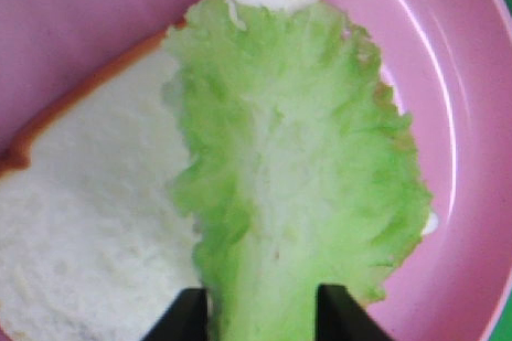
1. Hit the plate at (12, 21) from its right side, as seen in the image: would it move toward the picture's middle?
no
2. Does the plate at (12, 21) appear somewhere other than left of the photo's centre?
no
